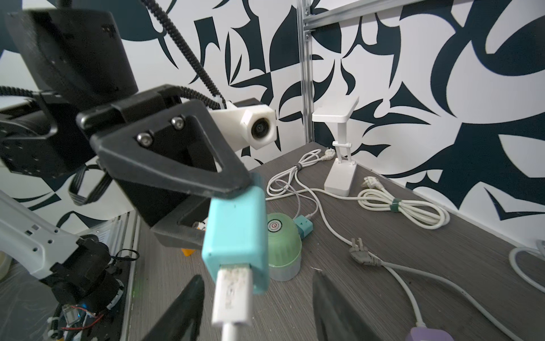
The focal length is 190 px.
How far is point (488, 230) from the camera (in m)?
0.399
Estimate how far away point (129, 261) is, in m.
0.495
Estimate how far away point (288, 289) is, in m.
0.370
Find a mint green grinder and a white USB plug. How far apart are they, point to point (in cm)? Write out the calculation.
Mint green grinder: at (283, 239), depth ~ 32.9 cm
White USB plug: at (233, 297), depth ~ 7.0 cm
Gap in the image plane ~ 8.0 cm
Depth gap = 32.9 - 7.0 = 25.9 cm
Total distance = sqrt(gap in the image plane**2 + depth gap**2) = sqrt(8.0**2 + 25.9**2) = 27.1 cm
